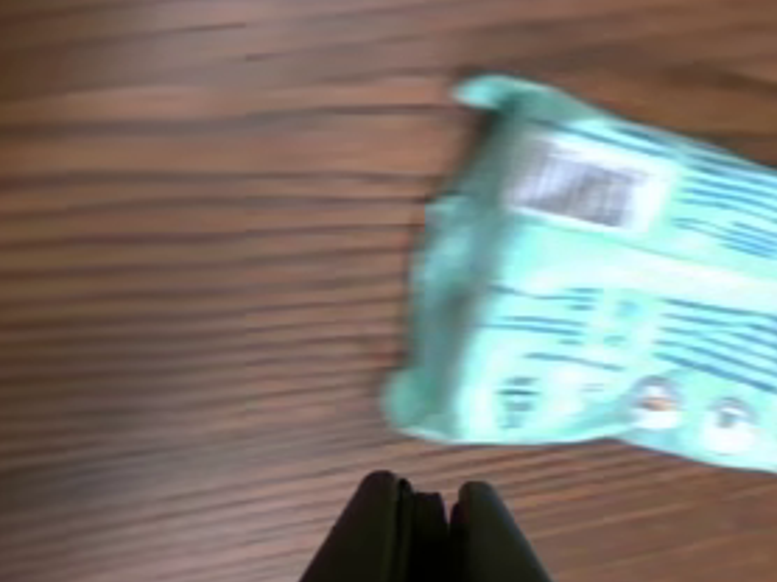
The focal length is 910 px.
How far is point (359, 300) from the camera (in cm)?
19.6
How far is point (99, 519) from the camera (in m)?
0.188
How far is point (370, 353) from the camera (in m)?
0.199
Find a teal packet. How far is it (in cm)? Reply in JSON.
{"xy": [677, 295], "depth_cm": 19.4}
